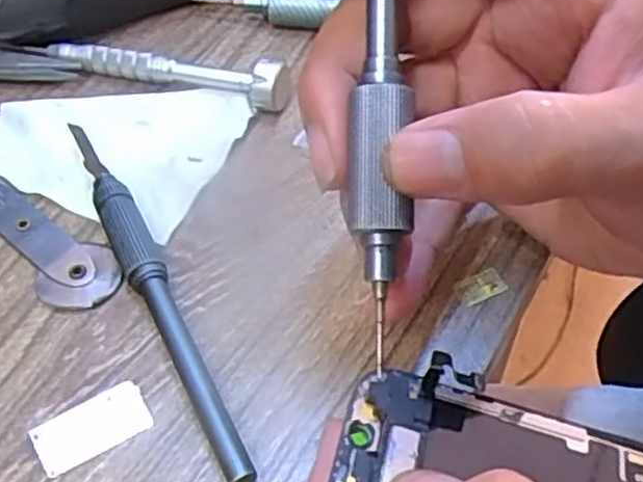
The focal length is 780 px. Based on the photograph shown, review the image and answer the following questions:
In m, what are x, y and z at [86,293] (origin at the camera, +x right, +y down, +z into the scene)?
(-0.074, 0.017, 0.247)

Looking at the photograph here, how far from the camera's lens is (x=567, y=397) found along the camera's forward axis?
39.9 centimetres

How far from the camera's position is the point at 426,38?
0.210 m

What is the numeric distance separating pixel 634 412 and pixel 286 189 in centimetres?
22.2

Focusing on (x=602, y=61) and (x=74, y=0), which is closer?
(x=602, y=61)

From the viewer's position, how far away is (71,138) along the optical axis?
0.285m

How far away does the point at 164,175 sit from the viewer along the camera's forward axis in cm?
28.0

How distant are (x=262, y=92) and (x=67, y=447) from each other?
0.147 meters

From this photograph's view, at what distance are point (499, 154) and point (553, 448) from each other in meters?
0.073

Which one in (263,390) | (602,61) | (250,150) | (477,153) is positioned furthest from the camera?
(250,150)

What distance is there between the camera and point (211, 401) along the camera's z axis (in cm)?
21.2

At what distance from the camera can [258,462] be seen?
0.696 ft

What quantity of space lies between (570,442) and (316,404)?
0.071 m

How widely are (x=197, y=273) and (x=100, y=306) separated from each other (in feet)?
0.105

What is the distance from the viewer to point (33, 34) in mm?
320

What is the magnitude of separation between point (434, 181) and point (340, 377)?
0.078m

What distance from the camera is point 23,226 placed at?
10.37 inches

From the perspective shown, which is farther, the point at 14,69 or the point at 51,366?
the point at 14,69

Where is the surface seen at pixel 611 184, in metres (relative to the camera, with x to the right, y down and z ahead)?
(0.064, -0.013, 0.174)

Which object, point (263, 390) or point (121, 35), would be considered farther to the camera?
point (121, 35)

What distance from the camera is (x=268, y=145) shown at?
0.291m

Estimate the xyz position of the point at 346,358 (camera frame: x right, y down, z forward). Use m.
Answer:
(0.008, 0.035, 0.234)

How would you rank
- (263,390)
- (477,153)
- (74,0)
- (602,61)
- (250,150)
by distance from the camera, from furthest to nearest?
(74,0), (250,150), (263,390), (602,61), (477,153)
